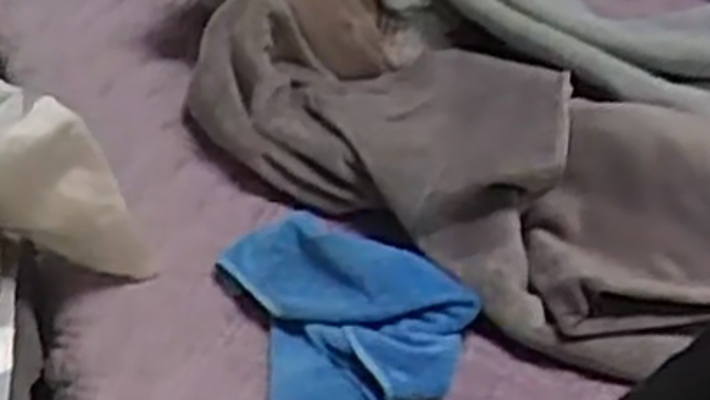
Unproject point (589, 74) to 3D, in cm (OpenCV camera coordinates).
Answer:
(15.4, -8.2, 81.8)

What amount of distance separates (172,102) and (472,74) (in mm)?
218

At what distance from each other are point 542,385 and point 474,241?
0.294 feet

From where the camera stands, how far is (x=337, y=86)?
79.9 cm

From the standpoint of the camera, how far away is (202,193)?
2.556 feet

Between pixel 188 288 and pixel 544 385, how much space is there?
0.215 metres

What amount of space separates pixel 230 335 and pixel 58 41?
0.327 metres

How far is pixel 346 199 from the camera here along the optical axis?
0.749 m

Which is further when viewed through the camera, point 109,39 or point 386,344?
point 109,39

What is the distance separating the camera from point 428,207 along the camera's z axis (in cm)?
71.2

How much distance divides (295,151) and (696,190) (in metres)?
0.240

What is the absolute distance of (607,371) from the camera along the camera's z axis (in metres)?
0.701

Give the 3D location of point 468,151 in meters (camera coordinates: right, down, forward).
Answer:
(0.065, -0.027, 0.703)

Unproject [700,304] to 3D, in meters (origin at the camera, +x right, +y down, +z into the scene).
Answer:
(0.195, 0.059, 0.702)

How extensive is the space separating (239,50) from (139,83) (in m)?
0.151

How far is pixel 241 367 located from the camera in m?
0.694

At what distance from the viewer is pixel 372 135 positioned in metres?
0.748

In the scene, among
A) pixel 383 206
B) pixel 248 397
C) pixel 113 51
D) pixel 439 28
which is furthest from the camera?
pixel 113 51

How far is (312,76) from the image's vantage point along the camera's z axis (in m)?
0.797

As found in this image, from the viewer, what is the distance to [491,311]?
70.3 centimetres

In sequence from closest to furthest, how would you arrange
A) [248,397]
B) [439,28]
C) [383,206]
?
[248,397], [383,206], [439,28]

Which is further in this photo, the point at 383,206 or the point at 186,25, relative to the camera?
the point at 186,25

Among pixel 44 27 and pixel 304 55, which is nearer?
pixel 304 55
